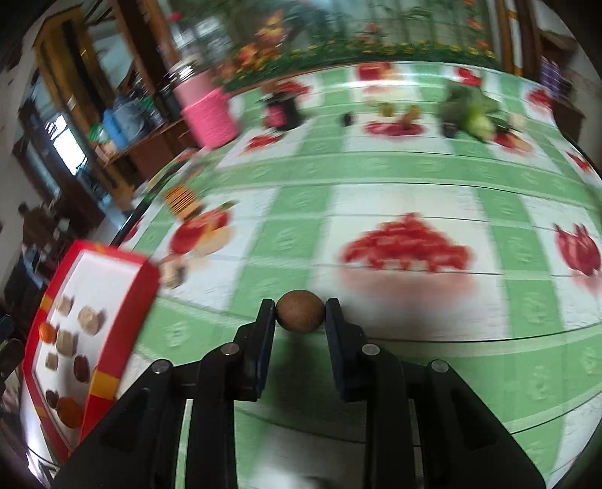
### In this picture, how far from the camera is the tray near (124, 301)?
151 mm.

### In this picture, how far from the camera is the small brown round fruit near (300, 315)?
114 mm.

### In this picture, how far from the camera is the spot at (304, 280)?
157 mm.

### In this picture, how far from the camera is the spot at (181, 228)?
246 mm.

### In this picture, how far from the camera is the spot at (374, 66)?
328 mm.

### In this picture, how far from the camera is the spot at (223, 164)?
323 mm.

